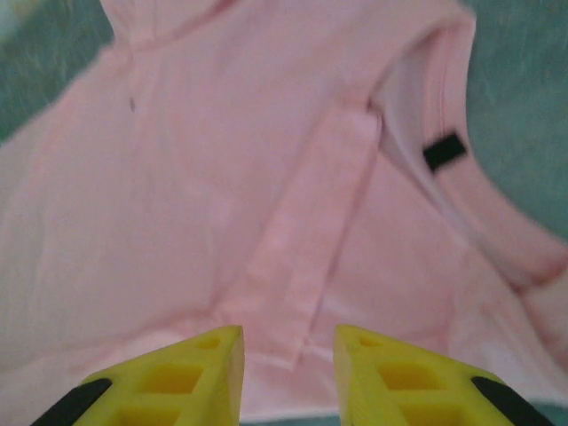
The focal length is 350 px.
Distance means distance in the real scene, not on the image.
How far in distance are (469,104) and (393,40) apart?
0.059m

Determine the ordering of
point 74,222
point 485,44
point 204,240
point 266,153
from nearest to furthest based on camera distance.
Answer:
point 485,44
point 266,153
point 204,240
point 74,222

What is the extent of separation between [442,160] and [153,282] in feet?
0.802

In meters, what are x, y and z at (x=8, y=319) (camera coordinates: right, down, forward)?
(-0.327, 0.128, 0.403)

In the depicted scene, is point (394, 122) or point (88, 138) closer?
point (394, 122)

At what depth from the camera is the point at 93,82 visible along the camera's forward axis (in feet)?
1.073

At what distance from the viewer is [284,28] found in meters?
0.237

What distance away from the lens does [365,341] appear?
81 millimetres

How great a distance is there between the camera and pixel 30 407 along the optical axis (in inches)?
15.13

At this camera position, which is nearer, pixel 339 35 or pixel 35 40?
pixel 339 35

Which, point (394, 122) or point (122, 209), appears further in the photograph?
point (122, 209)

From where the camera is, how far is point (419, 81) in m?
0.200

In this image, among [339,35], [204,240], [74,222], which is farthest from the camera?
[74,222]

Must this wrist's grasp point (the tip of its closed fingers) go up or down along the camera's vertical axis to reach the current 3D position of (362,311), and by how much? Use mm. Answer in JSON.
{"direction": "down", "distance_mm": 29}

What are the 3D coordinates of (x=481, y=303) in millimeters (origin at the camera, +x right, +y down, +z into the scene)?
(106, 51, 187)

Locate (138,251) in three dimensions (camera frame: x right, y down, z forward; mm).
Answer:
(-131, 36, 304)

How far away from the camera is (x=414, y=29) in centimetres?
20.1

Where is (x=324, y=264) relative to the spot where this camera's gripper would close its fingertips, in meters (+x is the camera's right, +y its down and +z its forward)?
(0.024, 0.001, 0.134)

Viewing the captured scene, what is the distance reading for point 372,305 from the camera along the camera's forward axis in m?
0.214

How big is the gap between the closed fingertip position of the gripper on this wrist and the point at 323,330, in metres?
0.144

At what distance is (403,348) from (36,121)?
43.5 centimetres

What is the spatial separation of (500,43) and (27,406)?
0.550 metres

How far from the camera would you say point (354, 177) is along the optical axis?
0.218 m

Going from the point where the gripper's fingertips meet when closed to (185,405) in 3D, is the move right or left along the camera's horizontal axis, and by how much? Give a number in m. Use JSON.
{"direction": "left", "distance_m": 0.017}

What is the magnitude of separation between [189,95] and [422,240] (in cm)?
20.5

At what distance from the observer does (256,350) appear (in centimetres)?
25.1

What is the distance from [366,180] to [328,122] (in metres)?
0.045
